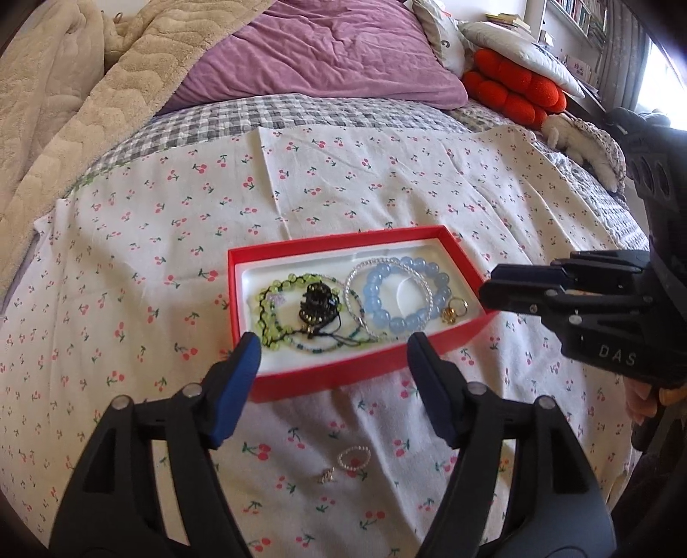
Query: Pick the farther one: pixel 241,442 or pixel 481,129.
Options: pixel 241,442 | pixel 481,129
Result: pixel 481,129
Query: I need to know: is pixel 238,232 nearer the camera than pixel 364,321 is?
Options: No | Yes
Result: No
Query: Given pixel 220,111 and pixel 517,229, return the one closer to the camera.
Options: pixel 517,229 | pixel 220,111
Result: pixel 517,229
